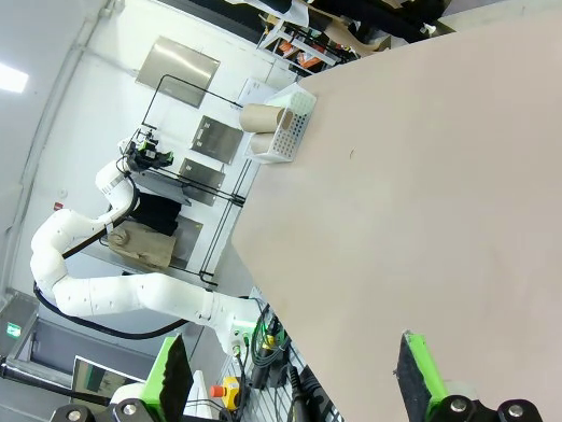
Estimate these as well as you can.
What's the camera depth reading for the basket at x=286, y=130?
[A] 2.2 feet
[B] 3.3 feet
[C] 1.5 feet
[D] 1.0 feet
[B] 3.3 feet
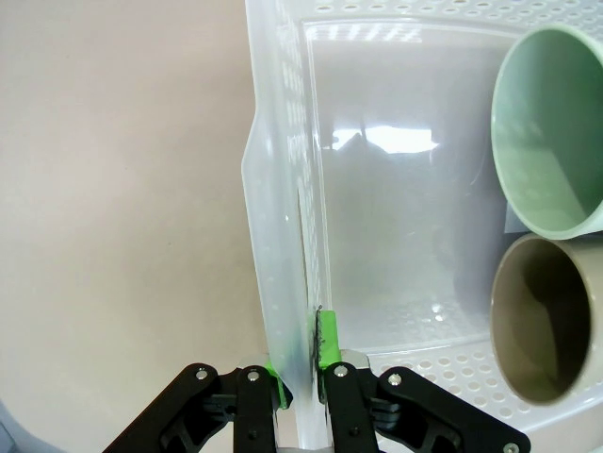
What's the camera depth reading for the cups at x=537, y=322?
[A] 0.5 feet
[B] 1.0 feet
[A] 0.5 feet
